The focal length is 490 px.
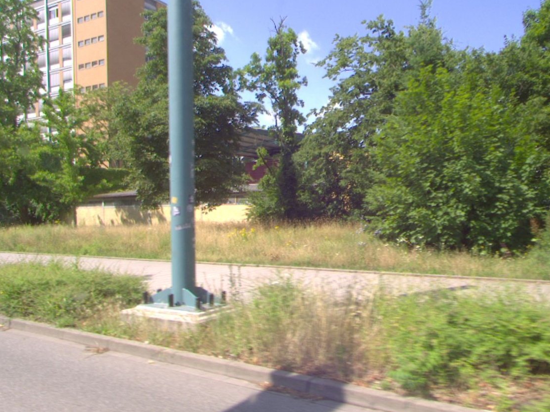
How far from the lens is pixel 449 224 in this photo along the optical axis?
477 inches

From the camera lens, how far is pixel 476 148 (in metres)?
13.1

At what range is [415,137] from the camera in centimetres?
1299

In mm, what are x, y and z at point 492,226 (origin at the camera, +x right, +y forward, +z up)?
(5733, 12330, -522)

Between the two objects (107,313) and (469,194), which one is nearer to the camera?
(107,313)

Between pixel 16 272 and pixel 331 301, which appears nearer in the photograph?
pixel 331 301

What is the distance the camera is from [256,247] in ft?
49.5

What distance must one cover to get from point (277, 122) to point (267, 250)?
14024 mm

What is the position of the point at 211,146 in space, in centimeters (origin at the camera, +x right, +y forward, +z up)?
(-287, 2331, 267)

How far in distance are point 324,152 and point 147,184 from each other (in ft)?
27.1

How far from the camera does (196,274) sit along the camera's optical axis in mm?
6811

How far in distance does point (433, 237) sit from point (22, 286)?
365 inches

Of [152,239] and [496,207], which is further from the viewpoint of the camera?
[152,239]

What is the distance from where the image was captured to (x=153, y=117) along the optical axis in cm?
2176

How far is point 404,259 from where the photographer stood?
11.4 m

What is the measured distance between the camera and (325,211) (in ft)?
88.2

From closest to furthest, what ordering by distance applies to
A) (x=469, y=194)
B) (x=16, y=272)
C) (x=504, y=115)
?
(x=16, y=272)
(x=469, y=194)
(x=504, y=115)

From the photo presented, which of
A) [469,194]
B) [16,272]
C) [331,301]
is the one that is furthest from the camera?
[469,194]

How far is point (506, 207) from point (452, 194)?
142cm

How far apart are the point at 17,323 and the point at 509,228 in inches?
430

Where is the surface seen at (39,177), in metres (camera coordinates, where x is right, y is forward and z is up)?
(-13.11, 28.97, 1.50)

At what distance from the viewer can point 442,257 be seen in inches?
448

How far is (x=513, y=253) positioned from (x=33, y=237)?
19.5 meters
